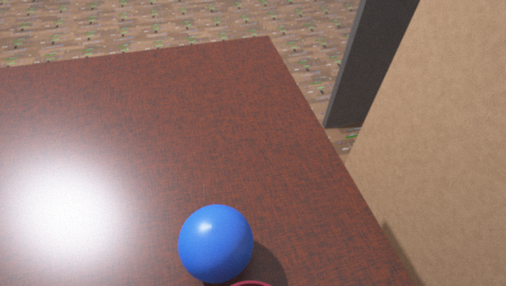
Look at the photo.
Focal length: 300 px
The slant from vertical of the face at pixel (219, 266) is 34 deg.
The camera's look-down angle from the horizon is 50 deg.
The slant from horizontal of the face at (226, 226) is 19 deg.
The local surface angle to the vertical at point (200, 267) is 28 deg.
